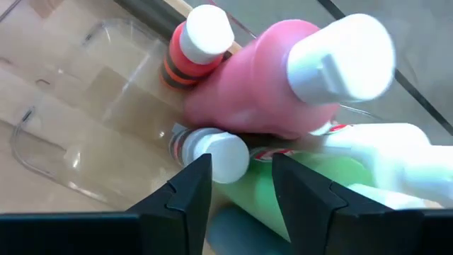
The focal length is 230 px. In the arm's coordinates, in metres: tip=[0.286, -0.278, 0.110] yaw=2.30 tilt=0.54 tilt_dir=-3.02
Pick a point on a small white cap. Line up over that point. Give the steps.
Small white cap: pixel (219, 156)
Where the gripper would land: (234, 161)
Offset right in the picture ≈ -0.008 m
Offset up in the picture ≈ 0.003 m
Picture right, in the arm's axes = (cos(yaw), sin(yaw)) = (cos(2.30), sin(2.30)) = (-0.666, 0.746)
Picture up, in the arm's axes = (-sin(yaw), cos(yaw)) = (-0.746, -0.666)
Move = offset right × picture right + offset up × picture up = -0.008 × (-0.666, 0.746) + 0.003 × (-0.746, -0.666) = (0.003, -0.008) m
Target = tip + move = (0.286, -0.278) + (0.003, -0.008) = (0.289, -0.286) m
Distance to move = √(0.003² + (-0.008)²) = 0.009 m
Already lined up (within 0.02 m)? 0.009 < 0.02, so yes
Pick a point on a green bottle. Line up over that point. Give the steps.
Green bottle: pixel (262, 191)
Where the gripper would land: (234, 161)
Offset right in the picture ≈ 0.016 m
Offset up in the picture ≈ -0.017 m
Picture right, in the arm's axes = (cos(yaw), sin(yaw)) = (cos(2.30), sin(2.30)) = (-0.666, 0.746)
Picture up, in the arm's axes = (-sin(yaw), cos(yaw)) = (-0.746, -0.666)
Move = offset right × picture right + offset up × picture up = 0.016 × (-0.666, 0.746) + (-0.017) × (-0.746, -0.666) = (0.002, 0.023) m
Target = tip + move = (0.286, -0.278) + (0.002, 0.023) = (0.288, -0.255) m
Distance to move = √(0.002² + 0.023²) = 0.023 m
Already lined up (within 0.02 m)? 0.023 ≥ 0.02, so no
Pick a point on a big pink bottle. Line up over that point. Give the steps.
Big pink bottle: pixel (262, 85)
Where the gripper would land: (234, 161)
Offset right in the picture ≈ -0.003 m
Offset up in the picture ≈ 0.032 m
Picture right, in the arm's axes = (cos(yaw), sin(yaw)) = (cos(2.30), sin(2.30)) = (-0.666, 0.746)
Picture up, in the arm's axes = (-sin(yaw), cos(yaw)) = (-0.746, -0.666)
Move = offset right × picture right + offset up × picture up = -0.003 × (-0.666, 0.746) + 0.032 × (-0.746, -0.666) = (-0.022, -0.024) m
Target = tip + move = (0.286, -0.278) + (-0.022, -0.024) = (0.264, -0.302) m
Distance to move = √((-0.022)² + (-0.024)²) = 0.033 m
Already lined up (within 0.02 m)? 0.033 ≥ 0.02, so no
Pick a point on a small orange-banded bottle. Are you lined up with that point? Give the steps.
Small orange-banded bottle: pixel (195, 46)
Where the gripper would land: (234, 161)
Offset right in the picture ≈ -0.022 m
Offset up in the picture ≈ 0.061 m
Picture right, in the arm's axes = (cos(yaw), sin(yaw)) = (cos(2.30), sin(2.30)) = (-0.666, 0.746)
Picture up, in the arm's axes = (-sin(yaw), cos(yaw)) = (-0.746, -0.666)
Move = offset right × picture right + offset up × picture up = -0.022 × (-0.666, 0.746) + 0.061 × (-0.746, -0.666) = (-0.031, -0.057) m
Target = tip + move = (0.286, -0.278) + (-0.031, -0.057) = (0.255, -0.335) m
Distance to move = √((-0.031)² + (-0.057)²) = 0.065 m
Lined up (within 0.02 m)? 0.065 ≥ 0.02, so no
